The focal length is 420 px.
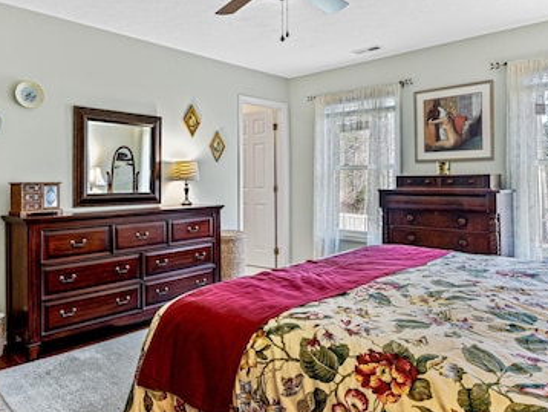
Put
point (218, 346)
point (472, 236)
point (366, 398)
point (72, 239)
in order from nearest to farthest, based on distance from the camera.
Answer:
point (366, 398) < point (218, 346) < point (72, 239) < point (472, 236)

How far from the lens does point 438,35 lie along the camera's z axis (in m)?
3.97

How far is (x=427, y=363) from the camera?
1.08 metres

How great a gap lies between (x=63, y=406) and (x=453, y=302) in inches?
80.4

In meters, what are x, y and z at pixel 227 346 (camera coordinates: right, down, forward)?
(-0.15, 0.45, 1.36)

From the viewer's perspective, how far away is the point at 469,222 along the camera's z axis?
144 inches

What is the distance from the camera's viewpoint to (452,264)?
227 centimetres

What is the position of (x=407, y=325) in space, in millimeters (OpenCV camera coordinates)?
(405, 360, 1328)

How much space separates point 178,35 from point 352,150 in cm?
234

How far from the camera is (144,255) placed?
3.45 meters

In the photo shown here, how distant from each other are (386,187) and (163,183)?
2367mm

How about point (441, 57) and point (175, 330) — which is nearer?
point (175, 330)

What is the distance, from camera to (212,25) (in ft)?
11.6

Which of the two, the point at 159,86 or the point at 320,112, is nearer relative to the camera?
the point at 159,86

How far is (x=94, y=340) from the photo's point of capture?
321 centimetres

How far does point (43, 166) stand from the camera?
329cm

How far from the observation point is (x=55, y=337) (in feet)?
9.60

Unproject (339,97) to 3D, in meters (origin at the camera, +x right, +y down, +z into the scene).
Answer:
(0.76, -1.31, 4.97)

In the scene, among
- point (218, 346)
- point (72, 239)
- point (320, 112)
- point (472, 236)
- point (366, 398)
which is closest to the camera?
point (366, 398)

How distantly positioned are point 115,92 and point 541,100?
12.3 feet

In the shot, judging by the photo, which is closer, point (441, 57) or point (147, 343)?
point (147, 343)

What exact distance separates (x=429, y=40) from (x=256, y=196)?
9.51 ft

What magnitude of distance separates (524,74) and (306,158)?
2.52m
